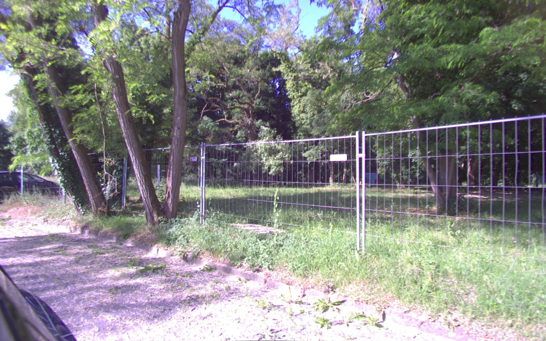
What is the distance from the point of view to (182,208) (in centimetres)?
662

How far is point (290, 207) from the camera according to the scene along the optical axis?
10.7m

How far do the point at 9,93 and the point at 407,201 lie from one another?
16787mm

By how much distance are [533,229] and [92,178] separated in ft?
33.5

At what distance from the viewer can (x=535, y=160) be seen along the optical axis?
66.1ft

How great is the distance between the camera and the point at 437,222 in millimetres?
7266

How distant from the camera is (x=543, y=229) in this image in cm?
586

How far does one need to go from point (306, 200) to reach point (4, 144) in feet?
188

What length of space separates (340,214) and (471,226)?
3299mm

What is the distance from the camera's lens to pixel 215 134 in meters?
12.3

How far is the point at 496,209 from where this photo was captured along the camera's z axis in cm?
957

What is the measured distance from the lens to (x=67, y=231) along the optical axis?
7.70m

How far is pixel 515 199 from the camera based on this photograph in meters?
13.2

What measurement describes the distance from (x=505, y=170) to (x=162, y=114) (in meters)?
22.9

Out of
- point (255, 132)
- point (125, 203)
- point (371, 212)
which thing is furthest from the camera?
point (255, 132)

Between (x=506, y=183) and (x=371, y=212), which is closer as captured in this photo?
(x=371, y=212)

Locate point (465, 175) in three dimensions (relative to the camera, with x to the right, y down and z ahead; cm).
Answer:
(1935, 55, 2791)

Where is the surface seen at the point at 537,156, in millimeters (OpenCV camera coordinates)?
(17783, -854, 18781)

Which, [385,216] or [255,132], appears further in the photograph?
[255,132]

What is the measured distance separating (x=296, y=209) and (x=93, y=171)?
5772 mm

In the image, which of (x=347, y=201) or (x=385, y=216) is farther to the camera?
(x=347, y=201)

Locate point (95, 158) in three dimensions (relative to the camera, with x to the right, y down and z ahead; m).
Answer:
(-6.21, -0.40, 10.19)

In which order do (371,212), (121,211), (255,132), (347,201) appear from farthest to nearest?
(255,132) > (347,201) > (371,212) > (121,211)
